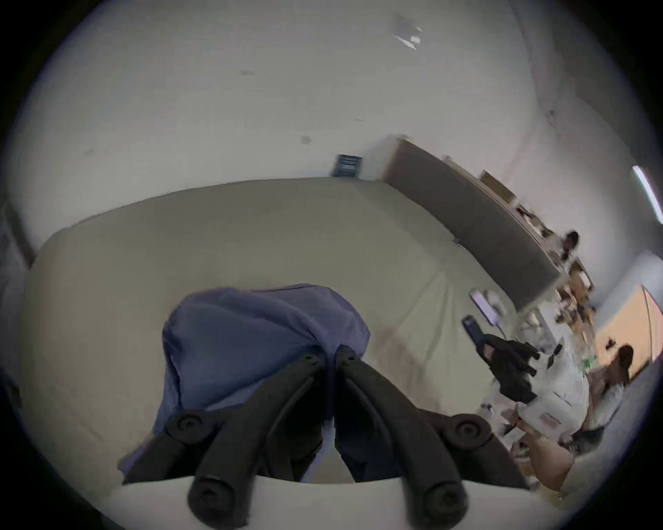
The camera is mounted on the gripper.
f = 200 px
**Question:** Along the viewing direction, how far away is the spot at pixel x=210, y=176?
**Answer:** 26.5 inches.

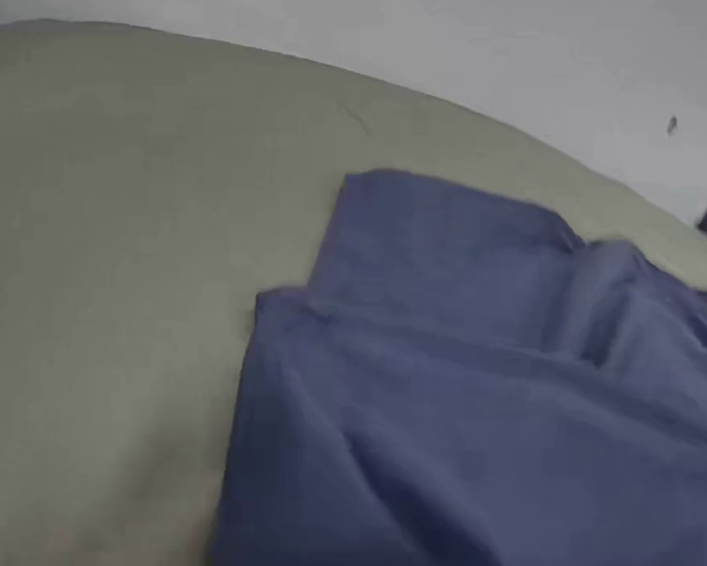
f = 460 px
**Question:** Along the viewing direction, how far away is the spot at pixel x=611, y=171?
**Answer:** 36.3 inches.

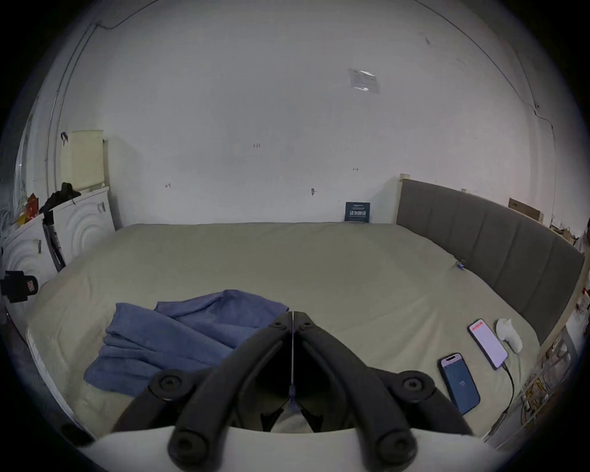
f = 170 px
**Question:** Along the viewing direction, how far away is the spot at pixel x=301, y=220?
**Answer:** 43.9 inches.

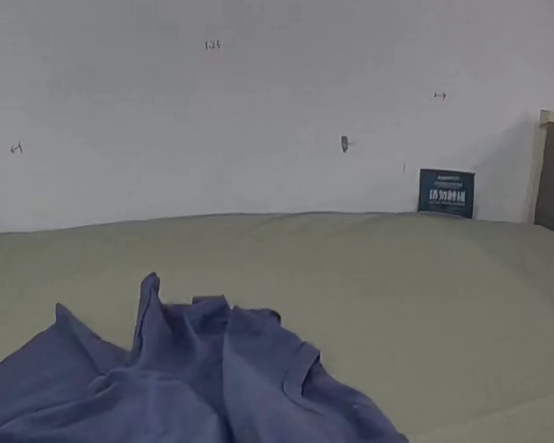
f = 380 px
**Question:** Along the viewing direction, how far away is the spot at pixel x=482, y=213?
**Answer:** 43.1 inches.

